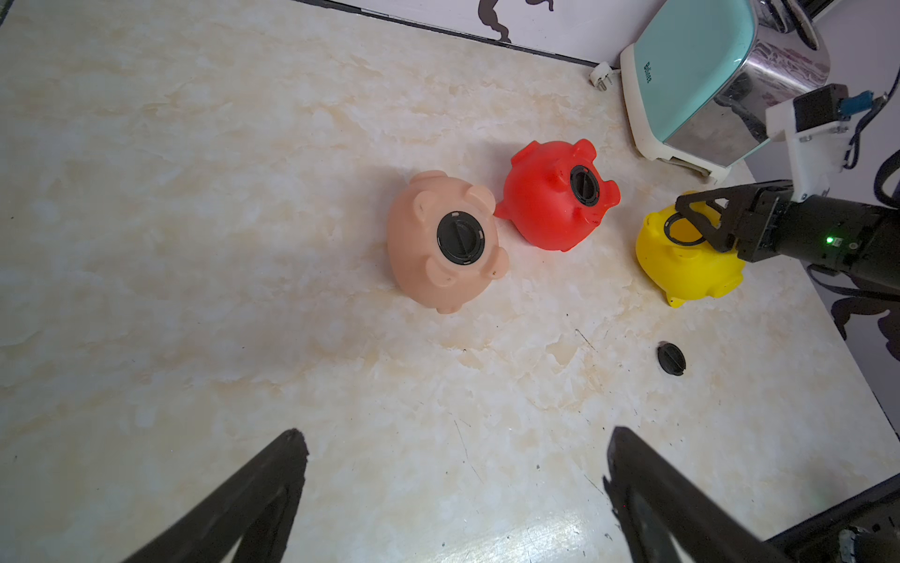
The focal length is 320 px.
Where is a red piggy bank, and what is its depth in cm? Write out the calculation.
Position in the image: (558, 196)
Edges: (515, 154), (595, 227)
Span in the image = √((595 − 515)² + (227 − 154)²) = 108 px
Actual span ≈ 11.5 cm
Depth = focal length × actual span / span in the image = 320 × 11.5 / 108 = 34.1 cm
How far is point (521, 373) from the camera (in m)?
0.34
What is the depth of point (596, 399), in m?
0.35
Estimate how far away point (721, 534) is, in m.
0.06
